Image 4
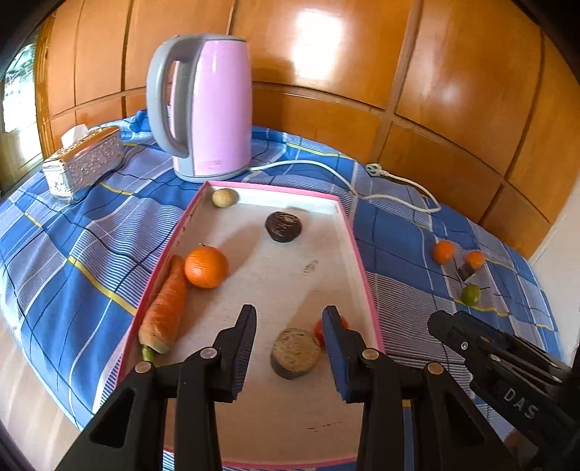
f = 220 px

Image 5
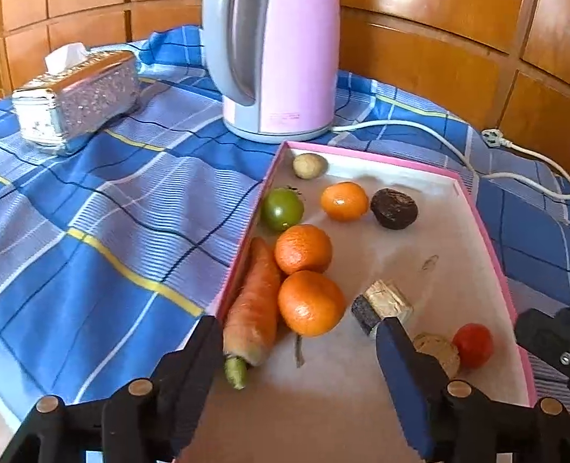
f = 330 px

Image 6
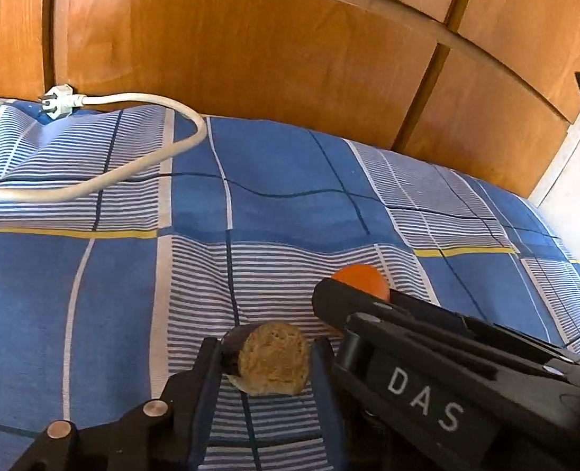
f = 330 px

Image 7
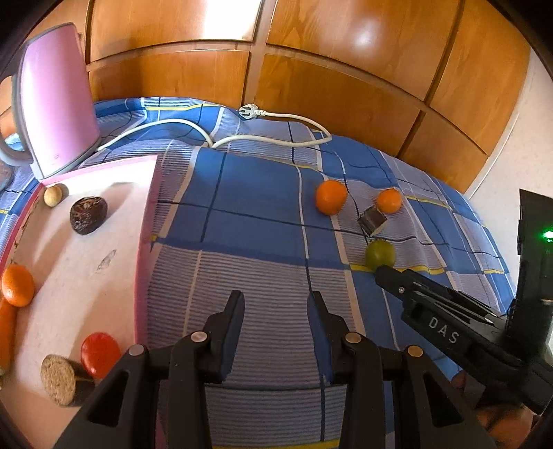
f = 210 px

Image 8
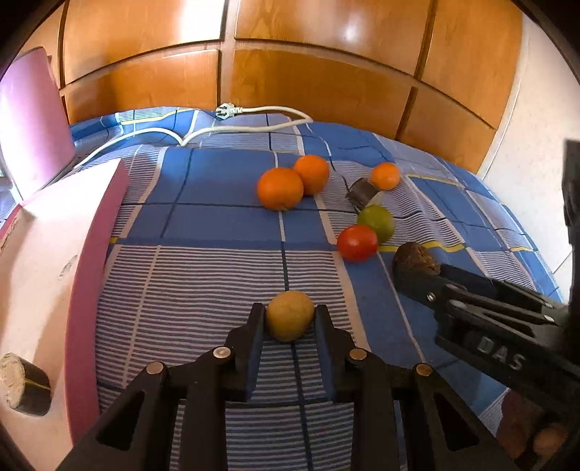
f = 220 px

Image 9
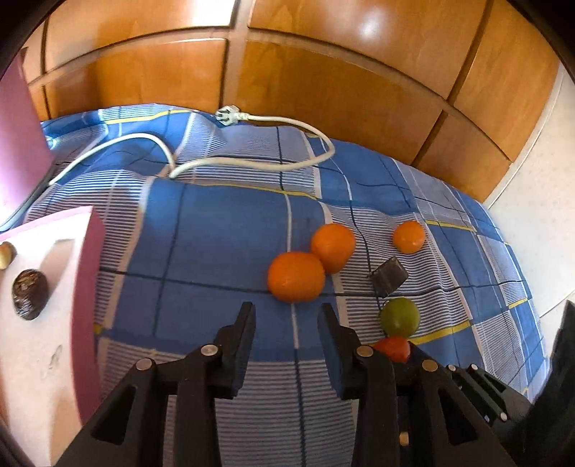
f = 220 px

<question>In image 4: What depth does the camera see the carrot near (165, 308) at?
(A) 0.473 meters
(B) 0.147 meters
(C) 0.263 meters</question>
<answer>B</answer>
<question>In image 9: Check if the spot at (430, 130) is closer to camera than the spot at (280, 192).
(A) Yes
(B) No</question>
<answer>B</answer>
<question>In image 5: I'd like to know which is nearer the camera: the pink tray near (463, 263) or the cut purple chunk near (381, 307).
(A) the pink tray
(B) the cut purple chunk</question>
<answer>B</answer>
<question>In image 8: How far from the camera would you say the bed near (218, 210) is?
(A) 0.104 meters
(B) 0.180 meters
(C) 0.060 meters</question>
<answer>B</answer>
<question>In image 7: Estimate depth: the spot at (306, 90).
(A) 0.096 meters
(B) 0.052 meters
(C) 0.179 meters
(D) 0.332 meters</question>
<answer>D</answer>
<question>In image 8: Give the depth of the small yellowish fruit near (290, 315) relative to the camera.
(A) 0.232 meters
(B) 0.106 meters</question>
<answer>B</answer>
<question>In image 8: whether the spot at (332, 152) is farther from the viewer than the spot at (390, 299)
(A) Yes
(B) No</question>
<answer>A</answer>
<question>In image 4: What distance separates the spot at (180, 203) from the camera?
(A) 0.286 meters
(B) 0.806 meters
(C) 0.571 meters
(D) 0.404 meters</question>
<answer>A</answer>
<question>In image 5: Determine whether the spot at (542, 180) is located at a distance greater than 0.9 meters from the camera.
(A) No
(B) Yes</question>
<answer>A</answer>
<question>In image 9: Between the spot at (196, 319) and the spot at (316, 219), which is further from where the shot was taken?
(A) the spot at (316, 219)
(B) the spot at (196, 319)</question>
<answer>A</answer>
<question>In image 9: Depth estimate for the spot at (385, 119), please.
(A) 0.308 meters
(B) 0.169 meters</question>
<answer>A</answer>
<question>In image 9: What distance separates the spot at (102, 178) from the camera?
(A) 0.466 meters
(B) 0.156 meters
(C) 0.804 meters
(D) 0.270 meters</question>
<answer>B</answer>
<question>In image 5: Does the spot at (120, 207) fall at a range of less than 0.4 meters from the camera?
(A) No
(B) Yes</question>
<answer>B</answer>
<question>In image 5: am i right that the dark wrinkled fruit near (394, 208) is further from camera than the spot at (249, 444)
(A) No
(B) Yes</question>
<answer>B</answer>
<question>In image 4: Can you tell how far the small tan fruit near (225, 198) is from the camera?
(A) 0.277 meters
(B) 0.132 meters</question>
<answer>A</answer>
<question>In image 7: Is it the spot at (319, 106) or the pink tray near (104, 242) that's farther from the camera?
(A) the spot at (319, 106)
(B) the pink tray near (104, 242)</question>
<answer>A</answer>
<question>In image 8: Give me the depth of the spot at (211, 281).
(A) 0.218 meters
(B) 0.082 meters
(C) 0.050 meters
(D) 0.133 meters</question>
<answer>D</answer>
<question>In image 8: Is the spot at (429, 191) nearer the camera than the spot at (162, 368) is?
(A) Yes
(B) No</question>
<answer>B</answer>
